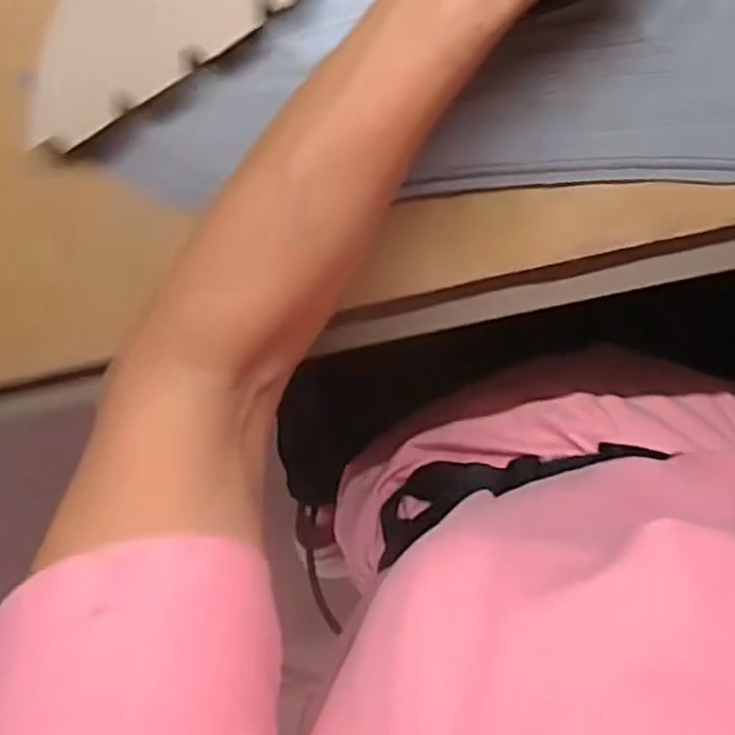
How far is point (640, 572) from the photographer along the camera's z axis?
237mm

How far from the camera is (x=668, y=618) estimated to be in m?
0.219

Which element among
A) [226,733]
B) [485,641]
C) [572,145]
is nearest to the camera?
[226,733]

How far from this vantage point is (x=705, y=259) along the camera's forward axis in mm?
302

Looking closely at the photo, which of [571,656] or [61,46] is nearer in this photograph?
[571,656]

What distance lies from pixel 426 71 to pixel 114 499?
6.53 inches

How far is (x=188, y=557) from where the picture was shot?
215 millimetres

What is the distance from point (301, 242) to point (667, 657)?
165 mm

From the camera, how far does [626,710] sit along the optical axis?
0.652 feet

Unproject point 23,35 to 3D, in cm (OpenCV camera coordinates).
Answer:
(-15.1, -14.9, 31.2)

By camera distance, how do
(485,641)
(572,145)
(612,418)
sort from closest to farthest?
(485,641)
(572,145)
(612,418)

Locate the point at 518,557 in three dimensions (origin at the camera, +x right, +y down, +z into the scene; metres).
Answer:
(0.052, 0.060, 0.247)

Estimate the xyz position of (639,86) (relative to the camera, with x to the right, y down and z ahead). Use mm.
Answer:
(118, -122, 280)

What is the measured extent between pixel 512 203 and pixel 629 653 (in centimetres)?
18.0

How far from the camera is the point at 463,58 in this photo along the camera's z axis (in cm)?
22.3

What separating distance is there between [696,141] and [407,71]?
0.141 meters

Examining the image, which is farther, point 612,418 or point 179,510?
point 612,418

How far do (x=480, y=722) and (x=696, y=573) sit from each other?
86 millimetres

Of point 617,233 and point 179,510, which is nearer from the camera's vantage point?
point 179,510

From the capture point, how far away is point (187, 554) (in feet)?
0.704

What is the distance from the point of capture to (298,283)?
0.248 meters

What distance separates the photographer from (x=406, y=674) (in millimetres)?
218

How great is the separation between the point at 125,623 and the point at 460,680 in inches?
3.50
